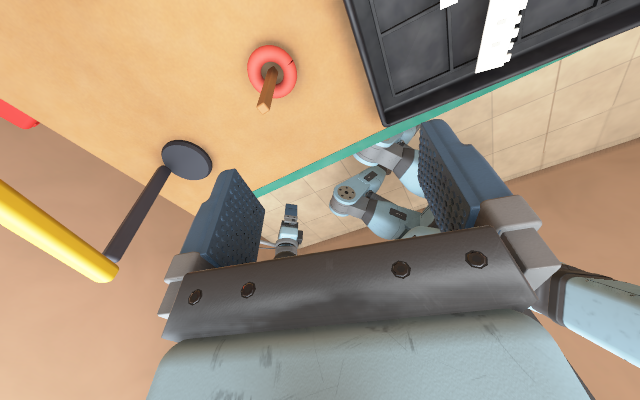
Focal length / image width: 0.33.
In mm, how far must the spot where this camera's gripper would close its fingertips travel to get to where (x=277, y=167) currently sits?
526

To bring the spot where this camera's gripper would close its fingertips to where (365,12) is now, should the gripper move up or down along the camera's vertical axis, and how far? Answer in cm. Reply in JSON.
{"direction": "up", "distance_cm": 29.3}

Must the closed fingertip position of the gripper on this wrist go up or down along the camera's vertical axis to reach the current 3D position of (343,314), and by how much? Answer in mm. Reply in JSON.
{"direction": "down", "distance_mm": 43}

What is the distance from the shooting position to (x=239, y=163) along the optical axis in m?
0.62

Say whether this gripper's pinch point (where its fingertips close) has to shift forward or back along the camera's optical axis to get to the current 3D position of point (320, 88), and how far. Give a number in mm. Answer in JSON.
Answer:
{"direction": "forward", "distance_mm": 351}

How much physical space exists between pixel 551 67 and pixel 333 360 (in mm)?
1743

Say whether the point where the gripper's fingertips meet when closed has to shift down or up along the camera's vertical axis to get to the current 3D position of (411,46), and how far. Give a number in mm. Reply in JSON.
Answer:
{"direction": "up", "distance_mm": 262}

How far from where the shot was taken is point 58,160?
3.629 ft

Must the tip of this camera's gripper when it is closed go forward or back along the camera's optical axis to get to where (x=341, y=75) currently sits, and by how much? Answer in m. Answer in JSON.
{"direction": "forward", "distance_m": 0.333}

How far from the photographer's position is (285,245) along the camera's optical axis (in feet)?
2.42

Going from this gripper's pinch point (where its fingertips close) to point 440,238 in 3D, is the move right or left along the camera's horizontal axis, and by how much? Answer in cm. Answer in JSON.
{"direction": "right", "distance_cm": 2.7}

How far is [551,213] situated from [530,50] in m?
1.58

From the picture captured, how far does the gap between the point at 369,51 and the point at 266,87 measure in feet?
0.66

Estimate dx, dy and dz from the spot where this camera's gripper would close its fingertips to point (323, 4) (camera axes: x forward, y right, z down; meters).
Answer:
(0.250, 0.000, -0.303)

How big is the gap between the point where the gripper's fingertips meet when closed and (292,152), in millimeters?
488

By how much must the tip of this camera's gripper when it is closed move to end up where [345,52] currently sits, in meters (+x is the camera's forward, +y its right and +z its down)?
(0.303, 0.042, -0.259)

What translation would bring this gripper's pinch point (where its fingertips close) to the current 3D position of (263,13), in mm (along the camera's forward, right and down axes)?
(257, -99, -294)

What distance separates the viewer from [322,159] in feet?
2.03

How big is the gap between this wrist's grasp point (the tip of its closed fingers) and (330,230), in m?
2.09

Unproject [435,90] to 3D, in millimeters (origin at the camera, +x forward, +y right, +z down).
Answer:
(481, 237, -225)
